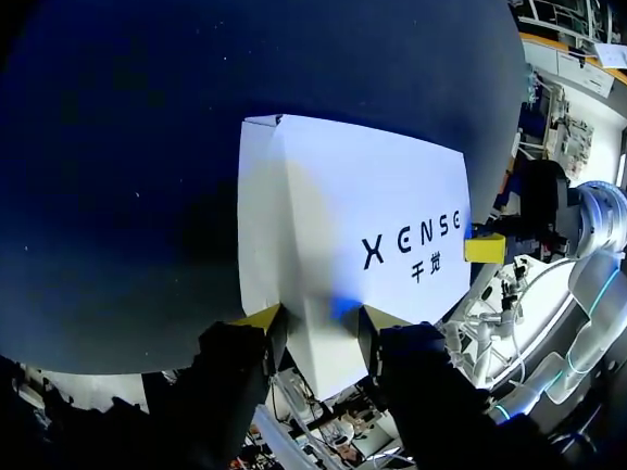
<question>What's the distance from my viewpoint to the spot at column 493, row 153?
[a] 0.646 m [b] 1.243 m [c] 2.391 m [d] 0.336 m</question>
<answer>[d] 0.336 m</answer>
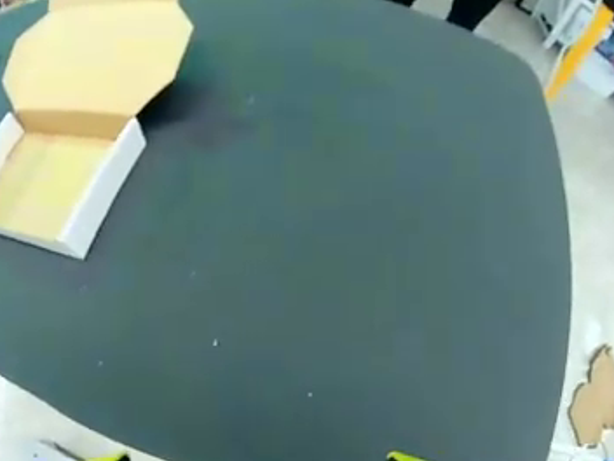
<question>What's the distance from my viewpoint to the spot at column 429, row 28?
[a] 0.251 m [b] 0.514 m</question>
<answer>[b] 0.514 m</answer>
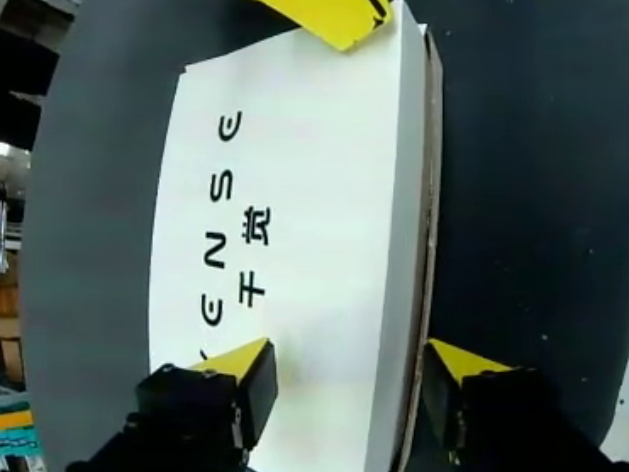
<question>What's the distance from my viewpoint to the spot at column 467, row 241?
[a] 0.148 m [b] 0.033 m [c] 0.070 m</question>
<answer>[a] 0.148 m</answer>
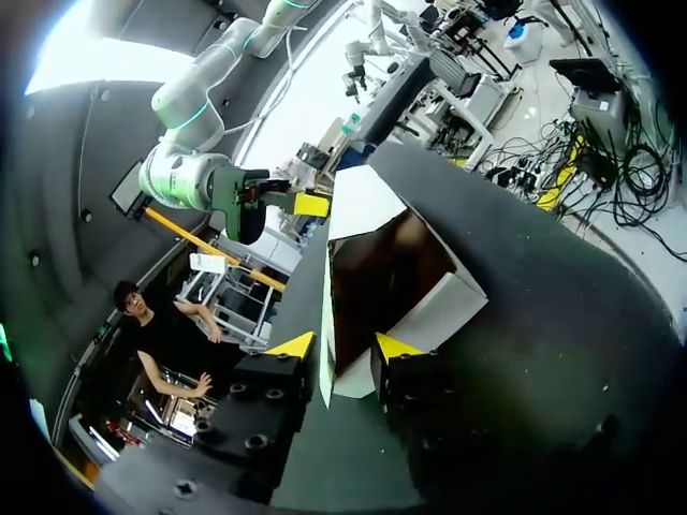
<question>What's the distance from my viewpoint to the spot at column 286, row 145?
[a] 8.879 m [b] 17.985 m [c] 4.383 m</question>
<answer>[c] 4.383 m</answer>
